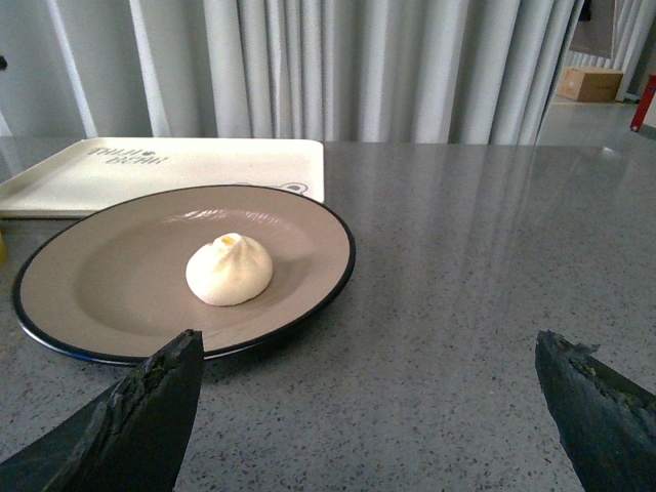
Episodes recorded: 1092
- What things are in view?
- Bun, dark-rimmed plate, cream tray, table, curtain, cardboard box, gripper fingers.
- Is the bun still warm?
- Can't tell from a photo.
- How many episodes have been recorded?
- 1092 episodes have been recorded.
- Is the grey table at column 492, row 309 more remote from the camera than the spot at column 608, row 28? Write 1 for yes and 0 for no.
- 0
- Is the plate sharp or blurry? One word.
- Sharp
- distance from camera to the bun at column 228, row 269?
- approx. 26.2 cm
